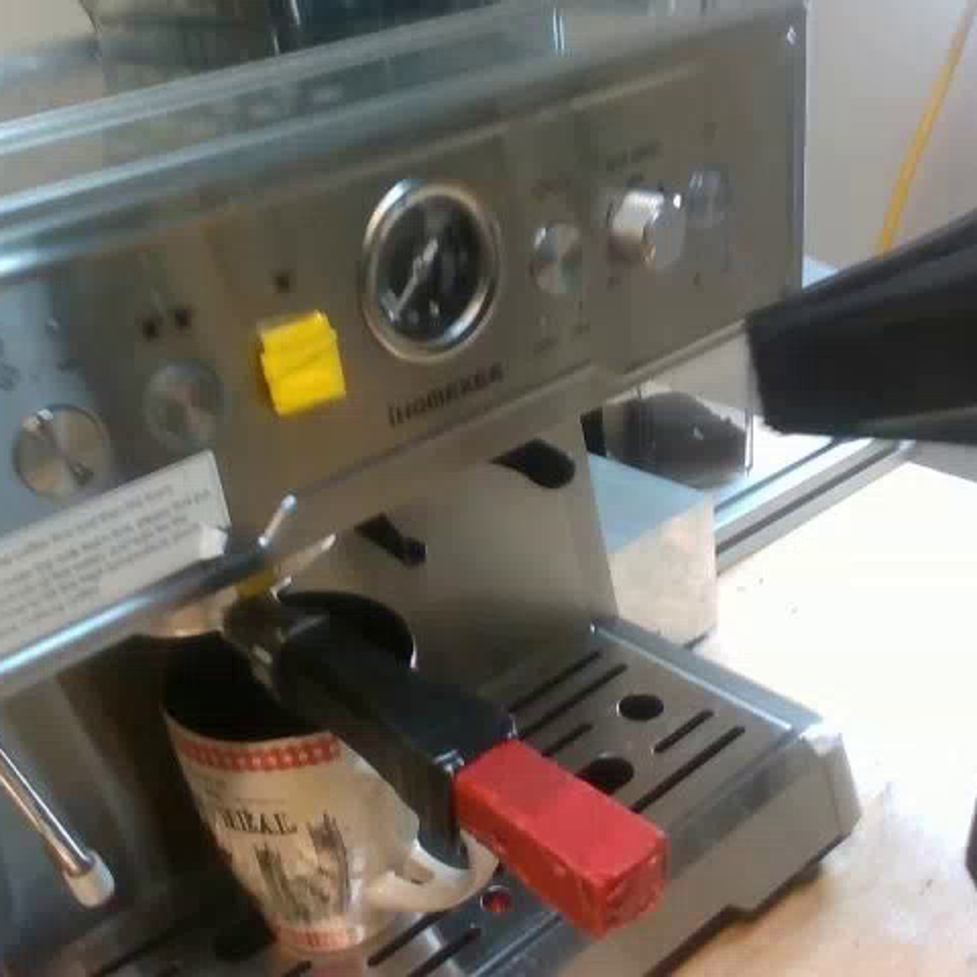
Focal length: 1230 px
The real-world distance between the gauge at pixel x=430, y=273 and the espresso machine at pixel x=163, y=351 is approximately 3 inches.
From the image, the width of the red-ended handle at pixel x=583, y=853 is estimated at 1 inch.
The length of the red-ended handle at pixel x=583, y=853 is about 2 inches.
